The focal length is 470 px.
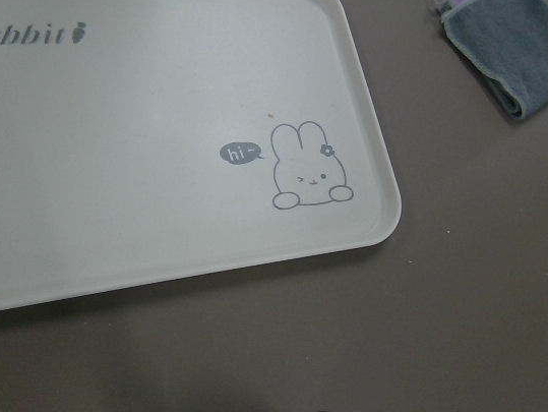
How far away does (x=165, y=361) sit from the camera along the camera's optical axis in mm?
263

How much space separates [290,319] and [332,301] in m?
0.032

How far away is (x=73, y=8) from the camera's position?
0.321 meters

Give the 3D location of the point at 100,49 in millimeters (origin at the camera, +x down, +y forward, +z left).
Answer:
(-103, 316, 115)

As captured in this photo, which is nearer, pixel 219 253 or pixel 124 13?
pixel 219 253

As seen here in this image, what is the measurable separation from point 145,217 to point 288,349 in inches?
4.62

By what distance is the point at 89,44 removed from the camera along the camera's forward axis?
0.316 meters

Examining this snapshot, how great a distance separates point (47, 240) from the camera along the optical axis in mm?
266

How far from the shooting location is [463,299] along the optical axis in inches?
12.97

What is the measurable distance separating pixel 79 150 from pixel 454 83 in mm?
299

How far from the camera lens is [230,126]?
32.4cm

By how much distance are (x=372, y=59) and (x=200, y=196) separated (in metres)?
0.187

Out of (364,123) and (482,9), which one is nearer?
(364,123)

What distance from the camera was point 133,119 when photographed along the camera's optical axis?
1.004ft

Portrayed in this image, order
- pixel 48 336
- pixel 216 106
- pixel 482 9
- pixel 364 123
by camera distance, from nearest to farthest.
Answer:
pixel 48 336 < pixel 216 106 < pixel 364 123 < pixel 482 9

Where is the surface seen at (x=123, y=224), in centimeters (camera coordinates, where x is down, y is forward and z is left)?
(1.1, 28.1, 8.9)

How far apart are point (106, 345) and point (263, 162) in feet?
0.492

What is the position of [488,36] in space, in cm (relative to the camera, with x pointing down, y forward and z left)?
(-14.9, 41.5, -18.8)

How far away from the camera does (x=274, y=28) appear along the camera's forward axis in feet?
1.190

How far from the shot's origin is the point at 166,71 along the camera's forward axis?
0.325 meters

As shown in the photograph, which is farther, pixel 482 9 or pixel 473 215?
pixel 482 9

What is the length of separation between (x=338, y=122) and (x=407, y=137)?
58 millimetres

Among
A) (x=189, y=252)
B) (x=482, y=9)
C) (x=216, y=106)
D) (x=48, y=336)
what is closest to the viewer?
(x=48, y=336)
